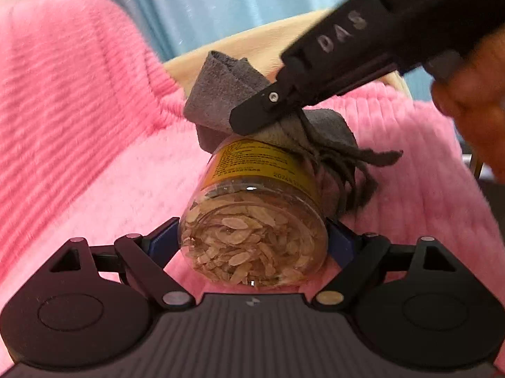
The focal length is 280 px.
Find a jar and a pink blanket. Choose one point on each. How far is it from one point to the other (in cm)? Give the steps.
Jar: pixel (252, 225), depth ~ 12.0 cm
Pink blanket: pixel (85, 145), depth ~ 37.0 cm
Gap across the image ~ 29.1 cm
Depth gap = 37.0 - 12.0 = 25.0 cm
Distance = sqrt(gap across the image**2 + depth gap**2) = sqrt(29.1**2 + 25.0**2) = 38.4 cm
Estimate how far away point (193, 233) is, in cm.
12.3
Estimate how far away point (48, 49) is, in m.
0.297
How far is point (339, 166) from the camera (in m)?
0.177
